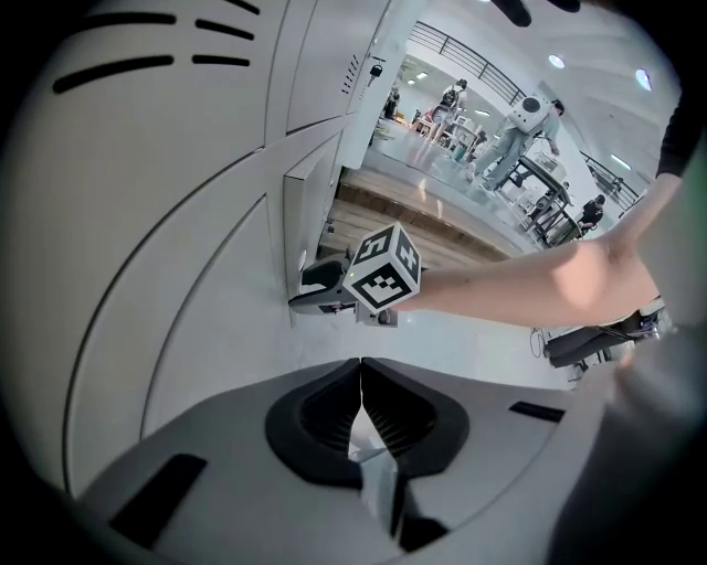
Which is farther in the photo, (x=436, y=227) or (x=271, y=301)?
(x=436, y=227)

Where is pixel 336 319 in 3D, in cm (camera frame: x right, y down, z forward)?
(-6.6, 13.9, 57.0)

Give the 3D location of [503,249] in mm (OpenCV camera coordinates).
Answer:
(1073, -218, 966)

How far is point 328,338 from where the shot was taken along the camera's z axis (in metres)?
0.529

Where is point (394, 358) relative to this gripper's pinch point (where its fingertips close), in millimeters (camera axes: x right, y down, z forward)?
(132, 224, 439)

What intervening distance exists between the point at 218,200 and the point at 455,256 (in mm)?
1028

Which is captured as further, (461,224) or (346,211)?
(461,224)

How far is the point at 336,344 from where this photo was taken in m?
0.525

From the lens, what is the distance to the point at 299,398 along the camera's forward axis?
0.198ft

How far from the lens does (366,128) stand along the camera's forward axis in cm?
50.1

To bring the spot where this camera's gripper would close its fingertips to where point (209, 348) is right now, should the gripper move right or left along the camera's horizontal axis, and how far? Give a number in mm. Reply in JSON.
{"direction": "left", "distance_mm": 89}

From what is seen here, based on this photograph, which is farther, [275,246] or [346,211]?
[346,211]

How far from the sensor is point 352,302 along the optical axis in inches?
8.63

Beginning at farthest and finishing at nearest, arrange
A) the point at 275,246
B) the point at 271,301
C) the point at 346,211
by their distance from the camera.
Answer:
1. the point at 346,211
2. the point at 271,301
3. the point at 275,246

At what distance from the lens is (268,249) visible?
0.460 ft

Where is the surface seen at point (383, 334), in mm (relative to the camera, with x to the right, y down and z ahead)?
(104, 202, 587)

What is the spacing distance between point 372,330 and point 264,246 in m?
0.523

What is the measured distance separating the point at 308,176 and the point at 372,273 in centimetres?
11.5

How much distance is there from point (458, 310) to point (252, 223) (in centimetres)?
25.6

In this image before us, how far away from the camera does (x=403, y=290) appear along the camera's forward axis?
0.186 meters

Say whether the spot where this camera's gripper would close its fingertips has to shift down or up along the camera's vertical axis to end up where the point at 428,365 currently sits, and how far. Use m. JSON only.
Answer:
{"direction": "down", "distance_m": 0.275}

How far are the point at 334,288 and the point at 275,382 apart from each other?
164 millimetres

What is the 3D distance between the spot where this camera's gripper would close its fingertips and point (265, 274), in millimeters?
117

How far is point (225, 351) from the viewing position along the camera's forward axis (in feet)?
0.298

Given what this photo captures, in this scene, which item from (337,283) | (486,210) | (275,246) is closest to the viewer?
(275,246)

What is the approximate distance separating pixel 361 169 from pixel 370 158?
0.399 ft

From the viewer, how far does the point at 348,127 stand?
13.94 inches
